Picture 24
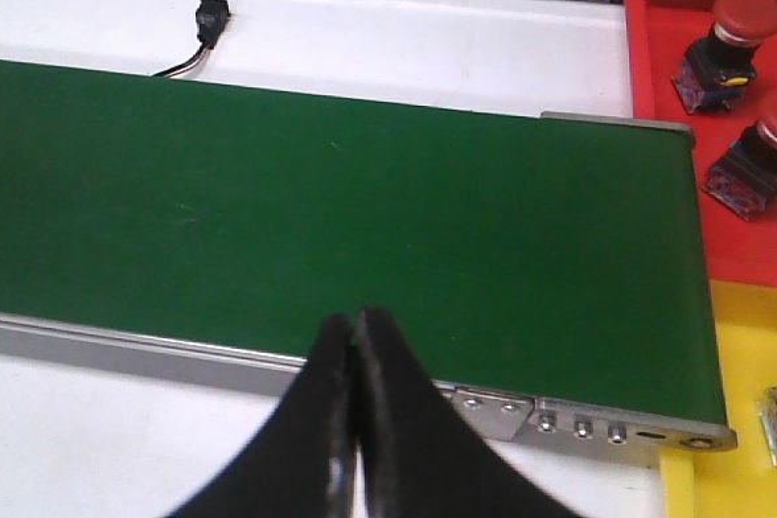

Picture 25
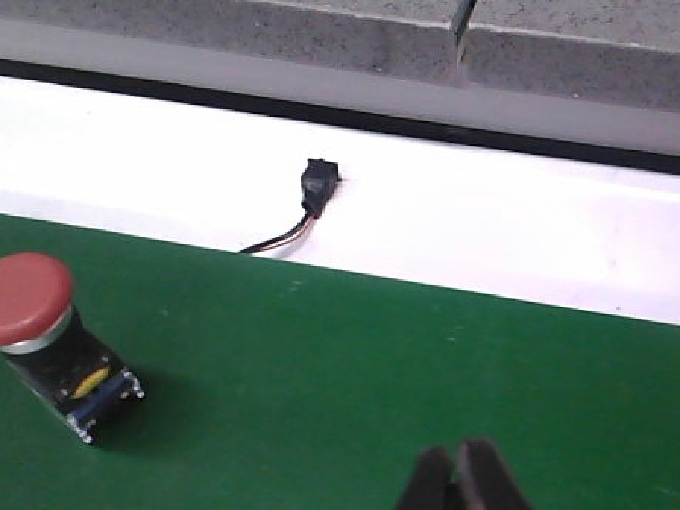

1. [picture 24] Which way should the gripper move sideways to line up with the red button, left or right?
right
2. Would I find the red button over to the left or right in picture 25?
left
